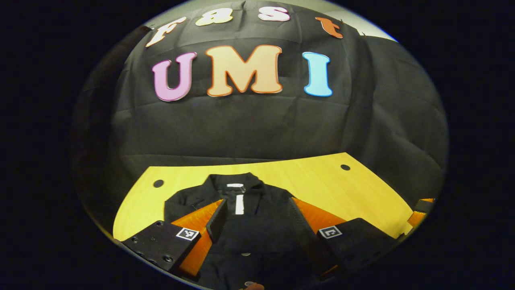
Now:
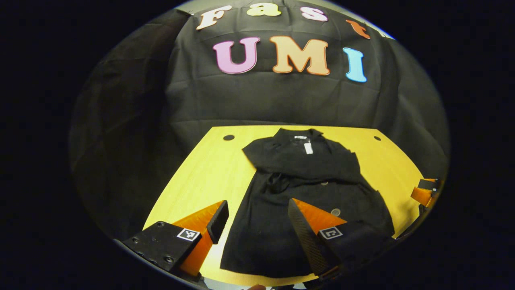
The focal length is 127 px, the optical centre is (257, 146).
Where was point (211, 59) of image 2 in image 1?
[150, 84]
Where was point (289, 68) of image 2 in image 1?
[228, 89]
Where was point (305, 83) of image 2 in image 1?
[250, 106]
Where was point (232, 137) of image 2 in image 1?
[162, 182]
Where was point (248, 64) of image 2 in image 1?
[183, 88]
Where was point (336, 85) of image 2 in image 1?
[291, 105]
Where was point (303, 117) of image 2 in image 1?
[251, 150]
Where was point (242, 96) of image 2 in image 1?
[178, 127]
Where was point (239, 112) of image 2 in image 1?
[178, 146]
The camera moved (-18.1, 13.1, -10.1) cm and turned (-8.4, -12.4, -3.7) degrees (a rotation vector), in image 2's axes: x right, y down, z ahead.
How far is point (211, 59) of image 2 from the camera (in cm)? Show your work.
Match in image 1: (150, 84)
Lens distortion: too large to triangulate
Depth by eye ≈ 59.1 cm
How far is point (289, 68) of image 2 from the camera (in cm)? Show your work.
Match in image 1: (228, 89)
Lens distortion: too large to triangulate
Depth by eye ≈ 57.4 cm
